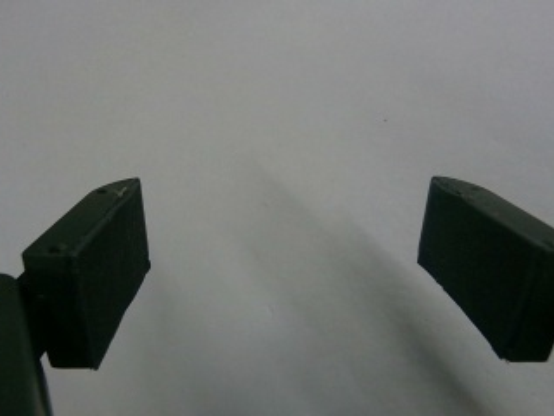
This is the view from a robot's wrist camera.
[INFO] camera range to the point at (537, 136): 14.0 cm
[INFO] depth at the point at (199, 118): 17.3 cm
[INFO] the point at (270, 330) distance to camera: 12.8 cm
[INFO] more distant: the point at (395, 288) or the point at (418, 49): The point at (418, 49)
